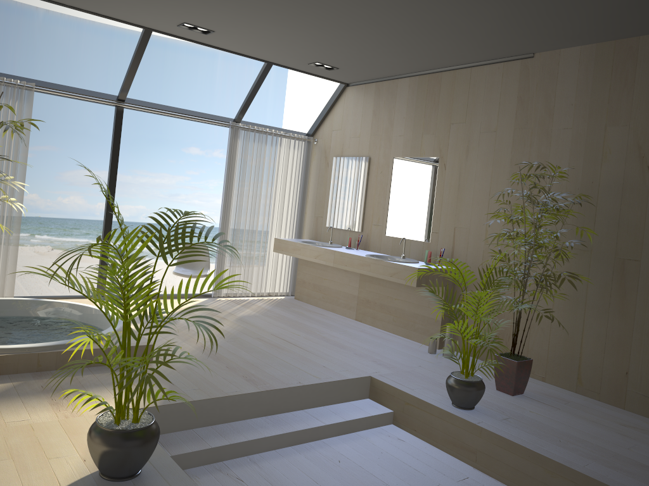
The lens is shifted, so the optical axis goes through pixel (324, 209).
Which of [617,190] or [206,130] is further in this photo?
[206,130]

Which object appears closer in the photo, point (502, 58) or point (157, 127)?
point (502, 58)

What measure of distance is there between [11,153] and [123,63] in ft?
37.3

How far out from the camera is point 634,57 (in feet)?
13.8

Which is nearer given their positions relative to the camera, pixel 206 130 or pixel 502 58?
pixel 502 58

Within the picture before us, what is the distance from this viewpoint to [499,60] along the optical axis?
5.15m

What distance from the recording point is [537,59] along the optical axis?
4857 mm

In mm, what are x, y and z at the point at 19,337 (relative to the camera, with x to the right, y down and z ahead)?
(-2287, 963, 4205)

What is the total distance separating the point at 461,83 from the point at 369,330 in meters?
2.66

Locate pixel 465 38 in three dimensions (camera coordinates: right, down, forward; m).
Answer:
(1.18, -1.43, 4.68)

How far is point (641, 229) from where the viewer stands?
13.4 feet

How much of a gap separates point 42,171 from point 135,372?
14.1 metres

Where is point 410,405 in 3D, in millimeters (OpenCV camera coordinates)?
(598, 1366, 3905)

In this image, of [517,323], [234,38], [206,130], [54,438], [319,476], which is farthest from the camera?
[206,130]

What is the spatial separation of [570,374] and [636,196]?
1468mm

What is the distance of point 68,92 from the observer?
18.3ft

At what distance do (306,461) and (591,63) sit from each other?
12.0ft

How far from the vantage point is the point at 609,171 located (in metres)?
4.29

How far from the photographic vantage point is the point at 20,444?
260 cm

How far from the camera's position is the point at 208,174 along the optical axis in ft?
55.0

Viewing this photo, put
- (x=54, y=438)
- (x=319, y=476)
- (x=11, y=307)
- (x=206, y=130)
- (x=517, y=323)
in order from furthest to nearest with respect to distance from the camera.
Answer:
(x=206, y=130) → (x=11, y=307) → (x=517, y=323) → (x=319, y=476) → (x=54, y=438)

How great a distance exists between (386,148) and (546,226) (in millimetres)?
2335

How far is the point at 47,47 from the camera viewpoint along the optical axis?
48.1ft
